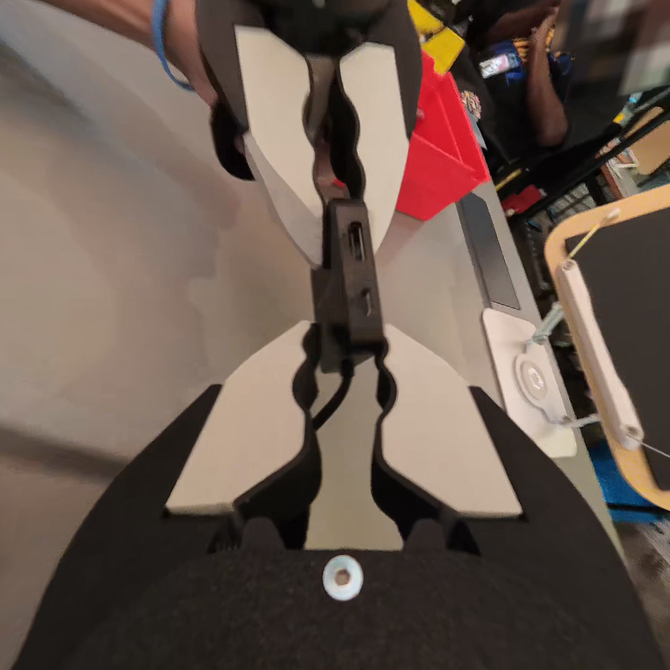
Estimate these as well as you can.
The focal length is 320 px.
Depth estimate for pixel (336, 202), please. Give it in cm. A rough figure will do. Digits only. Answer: 12
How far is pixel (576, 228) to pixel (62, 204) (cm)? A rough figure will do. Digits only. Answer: 51
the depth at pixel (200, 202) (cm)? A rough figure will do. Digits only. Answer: 30
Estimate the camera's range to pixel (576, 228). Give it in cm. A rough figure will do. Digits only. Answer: 40
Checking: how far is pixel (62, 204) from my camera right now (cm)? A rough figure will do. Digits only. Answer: 24
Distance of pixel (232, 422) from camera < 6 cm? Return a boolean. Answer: False
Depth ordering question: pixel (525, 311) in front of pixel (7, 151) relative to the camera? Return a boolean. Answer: False
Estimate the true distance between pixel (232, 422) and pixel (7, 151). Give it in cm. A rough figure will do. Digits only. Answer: 29
